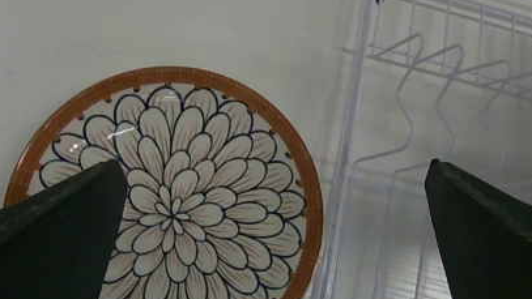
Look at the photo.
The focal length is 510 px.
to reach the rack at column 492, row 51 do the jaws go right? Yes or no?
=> yes
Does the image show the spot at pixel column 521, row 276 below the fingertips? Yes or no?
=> yes
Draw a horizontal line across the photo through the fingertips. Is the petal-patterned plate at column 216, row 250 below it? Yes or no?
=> yes
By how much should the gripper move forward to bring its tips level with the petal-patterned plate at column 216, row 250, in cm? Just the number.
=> 7.5
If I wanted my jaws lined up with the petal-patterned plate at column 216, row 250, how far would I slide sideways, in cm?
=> 4.8 to the left
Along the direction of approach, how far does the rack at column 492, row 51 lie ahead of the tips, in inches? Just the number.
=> 10.0
